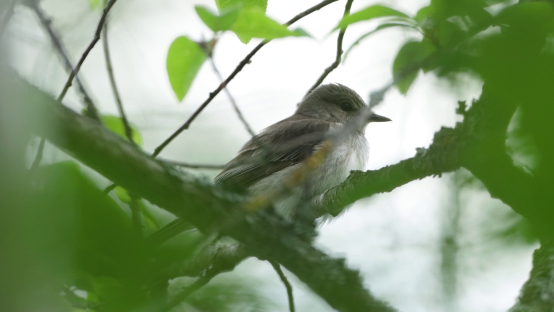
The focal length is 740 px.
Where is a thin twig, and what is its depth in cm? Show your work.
Position in the image: (115, 86)
Edge pixels: (104, 23), (133, 144)
Span in the image = sqrt((133 - 104)^2 + (144 - 23)^2) = 124 px
Actual span: about 5.5 cm
Distance = focal length * actual span / span in the image = 740 * 5.5 / 124 = 32.8 cm
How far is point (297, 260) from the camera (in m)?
0.25
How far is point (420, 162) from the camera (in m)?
0.28
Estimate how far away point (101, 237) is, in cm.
19.5
